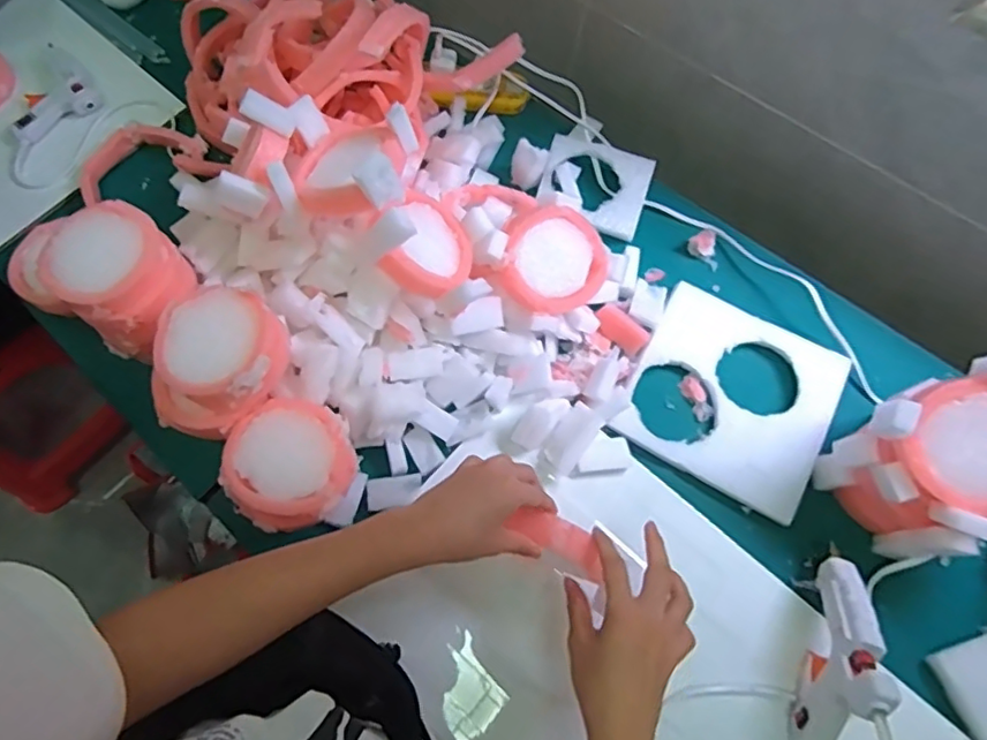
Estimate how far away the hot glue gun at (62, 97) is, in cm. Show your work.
Opposite edges: (65, 49), (25, 145)
Real span ≈ 13.0 cm
Span in pixels = √((65 - 25)² + (145 - 49)²) = 104 px
Focal length ≈ 650 px
Depth = focal length × real span / span in pixels = 650 × 13.0 / 104 = 81.2 cm
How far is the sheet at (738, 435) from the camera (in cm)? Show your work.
Opposite edges: (640, 358), (822, 445)
Real span ≈ 19.5 cm
Span in pixels = √((822 - 640)² + (445 - 358)²) = 202 px
Depth = focal length × real span / span in pixels = 650 × 19.5 / 202 = 62.7 cm
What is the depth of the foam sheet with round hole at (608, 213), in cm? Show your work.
Opposite edges: (544, 168), (645, 201)
Real span ≈ 11.8 cm
Span in pixels = √((645 - 544)² + (201 - 168)²) = 106 px
Depth = focal length × real span / span in pixels = 650 × 11.8 / 106 = 72.4 cm
